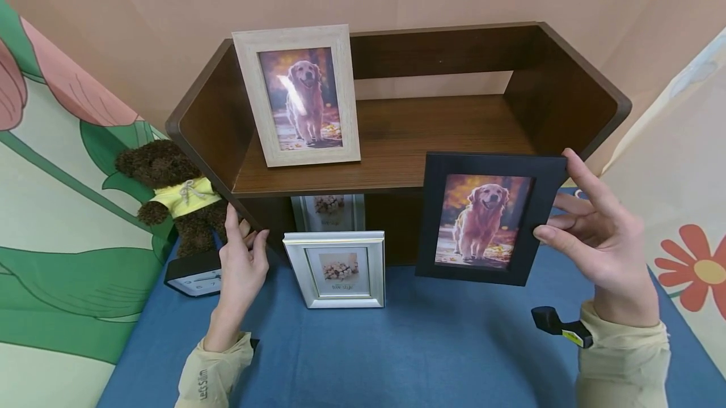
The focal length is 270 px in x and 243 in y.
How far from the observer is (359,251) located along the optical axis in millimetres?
427

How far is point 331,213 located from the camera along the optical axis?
555 millimetres

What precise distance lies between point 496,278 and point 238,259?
32.7cm

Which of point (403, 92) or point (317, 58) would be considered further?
point (403, 92)

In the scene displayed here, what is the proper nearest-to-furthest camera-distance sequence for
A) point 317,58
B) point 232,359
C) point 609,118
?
point 609,118
point 317,58
point 232,359

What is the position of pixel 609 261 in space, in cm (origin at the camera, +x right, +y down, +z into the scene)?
(21.3, 5.7, 23.7)

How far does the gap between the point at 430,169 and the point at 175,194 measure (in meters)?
0.561

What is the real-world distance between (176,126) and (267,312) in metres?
0.425

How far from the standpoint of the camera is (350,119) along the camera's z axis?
312 millimetres

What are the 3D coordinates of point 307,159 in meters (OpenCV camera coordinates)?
(-0.075, -0.061, 0.333)

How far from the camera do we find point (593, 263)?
0.774 feet

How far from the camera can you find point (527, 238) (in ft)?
0.867

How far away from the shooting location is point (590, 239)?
27.3 centimetres

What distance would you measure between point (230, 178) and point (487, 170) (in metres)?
0.289

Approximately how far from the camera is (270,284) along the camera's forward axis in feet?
1.823

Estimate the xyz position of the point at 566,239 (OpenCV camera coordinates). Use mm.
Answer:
(182, 36, 245)

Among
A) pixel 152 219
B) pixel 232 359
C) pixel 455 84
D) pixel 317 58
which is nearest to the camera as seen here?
pixel 317 58

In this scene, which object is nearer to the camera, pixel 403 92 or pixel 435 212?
pixel 435 212

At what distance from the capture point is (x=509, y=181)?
250 mm

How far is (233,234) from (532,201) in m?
0.354

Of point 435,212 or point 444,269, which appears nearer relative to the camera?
point 435,212

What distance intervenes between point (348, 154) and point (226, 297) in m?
0.269

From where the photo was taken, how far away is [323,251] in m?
0.430
